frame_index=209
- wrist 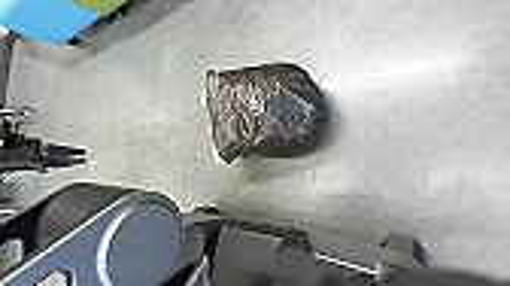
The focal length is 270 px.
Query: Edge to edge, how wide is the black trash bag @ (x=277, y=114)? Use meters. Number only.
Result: 0.30
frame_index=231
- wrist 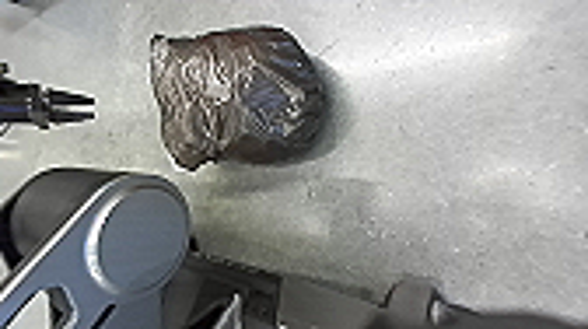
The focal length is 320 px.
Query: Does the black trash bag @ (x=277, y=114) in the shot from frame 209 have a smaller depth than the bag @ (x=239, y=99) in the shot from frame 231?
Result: no
